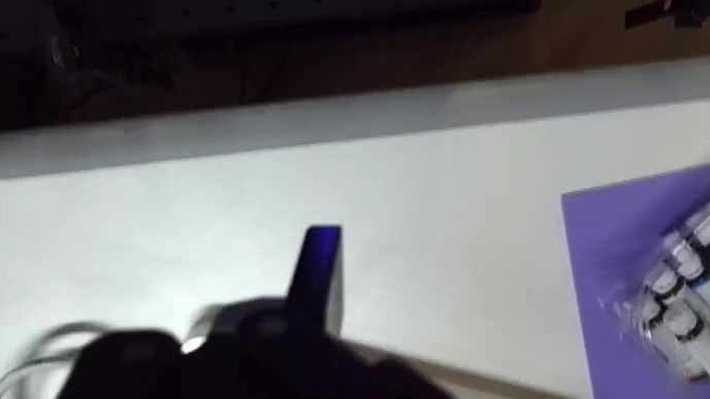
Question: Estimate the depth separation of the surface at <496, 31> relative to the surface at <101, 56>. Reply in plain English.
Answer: About 25.6 inches further away.

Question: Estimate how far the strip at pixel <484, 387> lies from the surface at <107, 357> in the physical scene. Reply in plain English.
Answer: Somewhere around 20.7 inches.

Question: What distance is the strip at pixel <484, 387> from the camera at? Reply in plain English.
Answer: Estimated at 23.5 inches.

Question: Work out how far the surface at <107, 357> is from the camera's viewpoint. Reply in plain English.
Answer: Its depth is about 4.2 inches.

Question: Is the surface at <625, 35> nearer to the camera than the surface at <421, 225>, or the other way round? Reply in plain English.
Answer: It looks like the surface at <421, 225> is nearer.

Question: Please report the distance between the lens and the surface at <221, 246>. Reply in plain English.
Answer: Around 22.6 inches.

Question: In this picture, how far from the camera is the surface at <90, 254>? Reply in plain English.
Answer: Depth: 22.5 inches.

